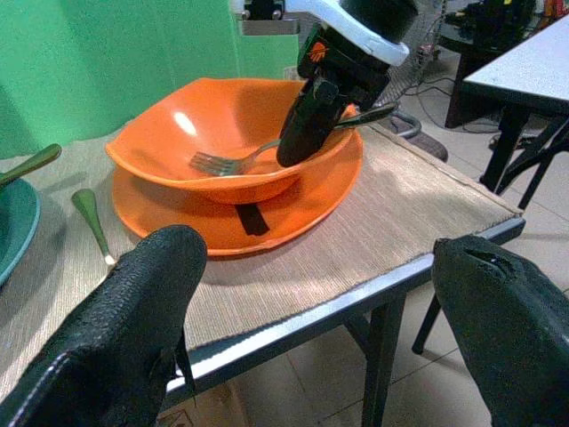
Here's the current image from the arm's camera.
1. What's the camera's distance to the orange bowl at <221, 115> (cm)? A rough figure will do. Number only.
35
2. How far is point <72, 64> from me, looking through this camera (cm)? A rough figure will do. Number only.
37
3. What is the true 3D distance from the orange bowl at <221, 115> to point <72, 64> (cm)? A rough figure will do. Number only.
17
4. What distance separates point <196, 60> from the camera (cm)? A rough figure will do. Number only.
42
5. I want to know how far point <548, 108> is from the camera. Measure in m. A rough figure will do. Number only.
0.43
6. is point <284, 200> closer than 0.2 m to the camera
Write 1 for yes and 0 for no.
0
